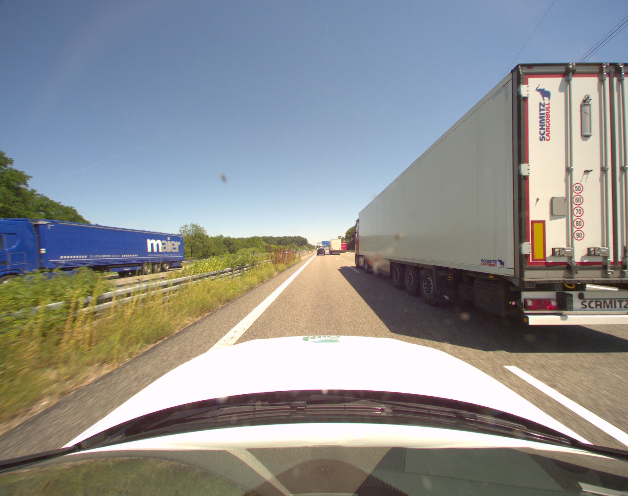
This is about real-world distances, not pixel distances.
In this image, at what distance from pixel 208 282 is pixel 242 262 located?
4820 mm

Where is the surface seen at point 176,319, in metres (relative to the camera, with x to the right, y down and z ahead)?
(-2.94, 1.48, 4.88)

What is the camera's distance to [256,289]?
878 cm

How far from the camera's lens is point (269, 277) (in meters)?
12.5

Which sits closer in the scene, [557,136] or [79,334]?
[557,136]

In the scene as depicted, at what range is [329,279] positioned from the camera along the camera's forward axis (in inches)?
455

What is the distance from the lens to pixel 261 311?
568 cm

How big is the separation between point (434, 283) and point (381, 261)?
4.97 metres

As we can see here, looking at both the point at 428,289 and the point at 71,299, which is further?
the point at 428,289

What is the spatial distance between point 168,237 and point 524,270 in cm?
2857

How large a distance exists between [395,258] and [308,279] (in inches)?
184

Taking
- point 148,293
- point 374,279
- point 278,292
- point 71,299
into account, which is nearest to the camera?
point 71,299

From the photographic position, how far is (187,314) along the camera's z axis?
5203 mm

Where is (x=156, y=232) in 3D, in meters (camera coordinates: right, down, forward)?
(-15.81, -1.37, 22.97)

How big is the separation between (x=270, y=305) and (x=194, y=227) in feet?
265

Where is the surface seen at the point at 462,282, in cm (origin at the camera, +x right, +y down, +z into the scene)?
(293, 72, 479)

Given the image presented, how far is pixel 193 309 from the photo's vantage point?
221 inches

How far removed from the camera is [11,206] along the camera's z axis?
1710 inches

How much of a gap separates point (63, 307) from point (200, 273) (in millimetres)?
4491

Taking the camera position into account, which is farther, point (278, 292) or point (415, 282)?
point (278, 292)

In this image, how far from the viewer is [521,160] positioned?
3192 mm

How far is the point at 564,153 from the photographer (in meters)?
2.63

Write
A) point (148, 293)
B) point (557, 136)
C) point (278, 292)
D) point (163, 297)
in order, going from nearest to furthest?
point (557, 136) < point (148, 293) < point (163, 297) < point (278, 292)
